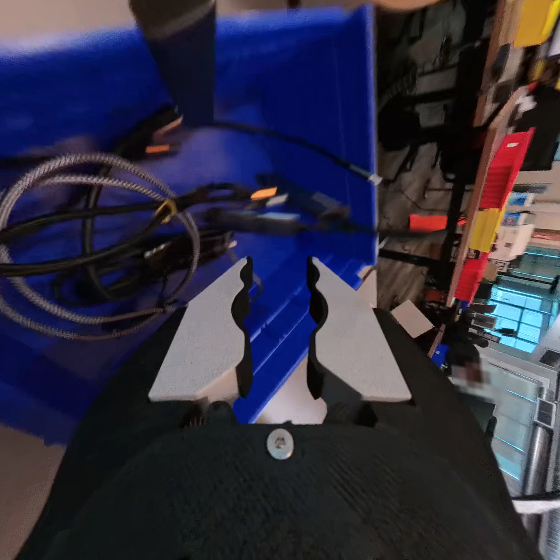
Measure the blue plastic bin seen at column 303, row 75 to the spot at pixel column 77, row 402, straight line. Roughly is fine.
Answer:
around 289mm
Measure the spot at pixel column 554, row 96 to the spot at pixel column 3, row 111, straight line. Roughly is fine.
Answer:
around 2680mm
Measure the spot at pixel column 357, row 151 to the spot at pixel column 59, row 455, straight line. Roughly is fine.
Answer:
around 348mm
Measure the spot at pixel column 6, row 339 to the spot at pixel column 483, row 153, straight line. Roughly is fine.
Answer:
around 1630mm
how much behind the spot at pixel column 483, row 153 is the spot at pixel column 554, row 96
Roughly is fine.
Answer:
around 436mm
